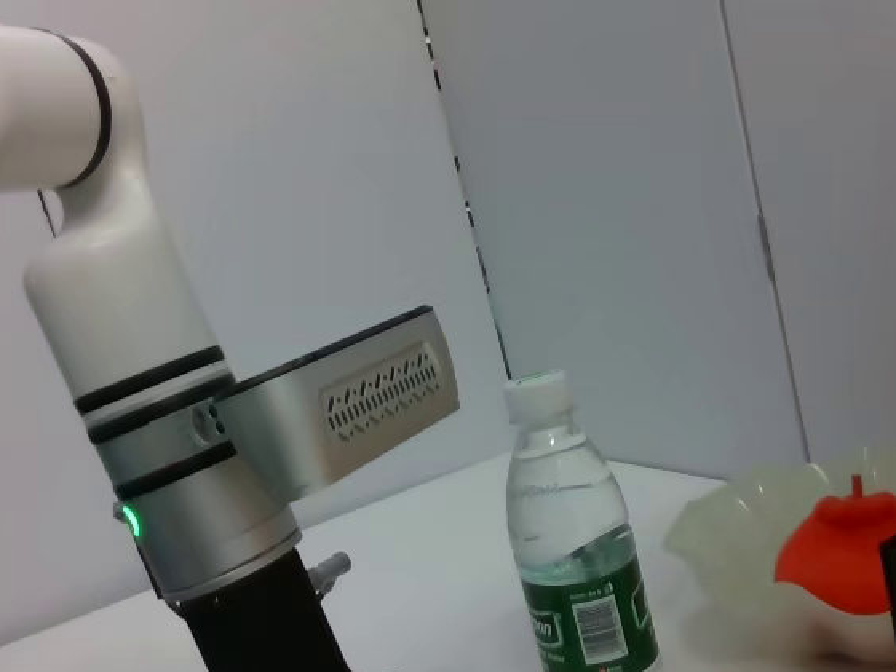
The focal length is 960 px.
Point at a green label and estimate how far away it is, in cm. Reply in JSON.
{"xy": [593, 626], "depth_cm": 46.1}
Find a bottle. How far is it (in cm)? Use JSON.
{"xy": [570, 538], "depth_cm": 45.9}
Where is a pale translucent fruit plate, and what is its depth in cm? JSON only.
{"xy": [730, 533], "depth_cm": 59.1}
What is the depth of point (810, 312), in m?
0.668
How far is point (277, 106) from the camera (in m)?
0.931
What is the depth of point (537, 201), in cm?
91.1
